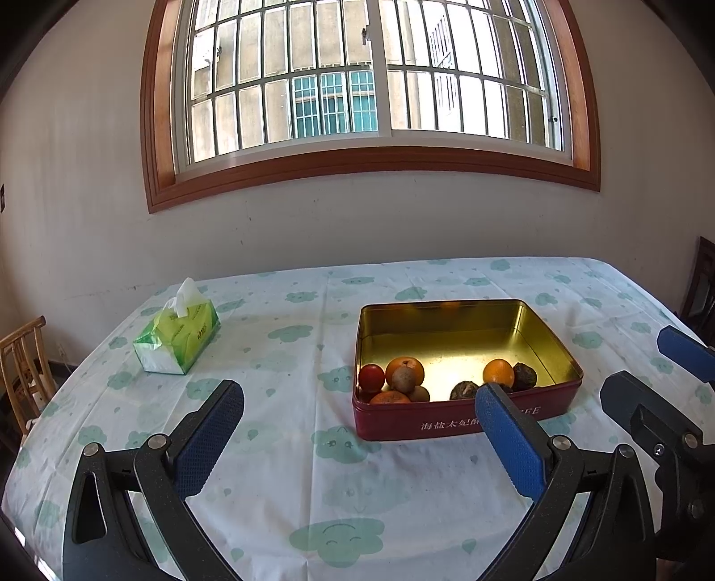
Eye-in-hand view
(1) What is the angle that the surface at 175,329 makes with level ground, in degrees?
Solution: 30
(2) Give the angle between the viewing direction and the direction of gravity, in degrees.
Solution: 65
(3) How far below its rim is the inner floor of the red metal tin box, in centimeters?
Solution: 4.7
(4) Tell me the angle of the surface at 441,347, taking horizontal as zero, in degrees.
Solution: 2
